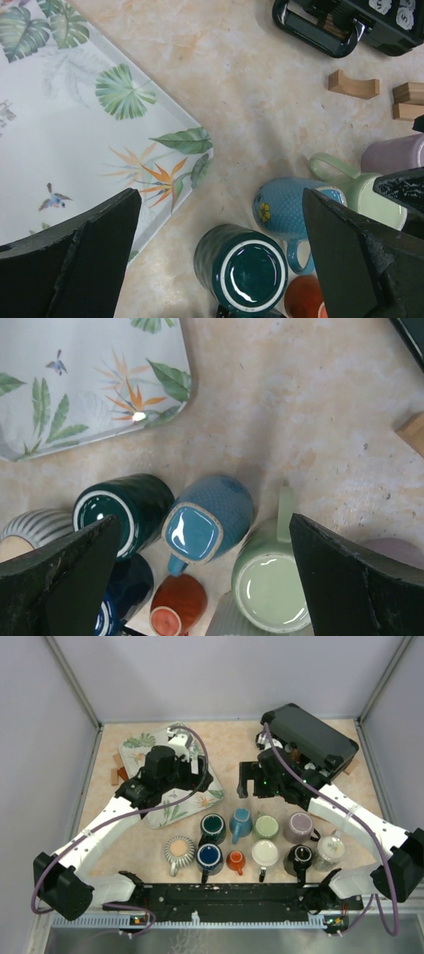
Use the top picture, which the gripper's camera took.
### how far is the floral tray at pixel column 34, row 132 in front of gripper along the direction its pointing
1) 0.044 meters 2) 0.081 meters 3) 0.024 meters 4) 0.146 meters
4

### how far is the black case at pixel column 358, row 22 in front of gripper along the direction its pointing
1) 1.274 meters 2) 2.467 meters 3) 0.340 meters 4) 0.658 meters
3

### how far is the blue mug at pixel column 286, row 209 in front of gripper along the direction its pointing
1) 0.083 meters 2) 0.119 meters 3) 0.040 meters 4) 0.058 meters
1

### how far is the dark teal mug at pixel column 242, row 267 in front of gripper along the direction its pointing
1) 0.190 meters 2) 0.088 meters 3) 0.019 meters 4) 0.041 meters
3

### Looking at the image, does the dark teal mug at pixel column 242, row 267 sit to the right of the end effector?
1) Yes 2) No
1

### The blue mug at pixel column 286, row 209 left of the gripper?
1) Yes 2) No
2

